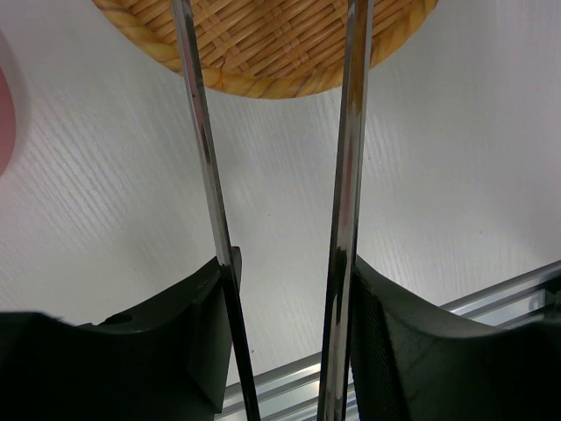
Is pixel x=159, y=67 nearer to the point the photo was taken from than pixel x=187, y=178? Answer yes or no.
yes
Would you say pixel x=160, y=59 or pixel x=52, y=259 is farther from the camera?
pixel x=52, y=259
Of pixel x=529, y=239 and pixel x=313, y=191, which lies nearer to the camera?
pixel x=313, y=191
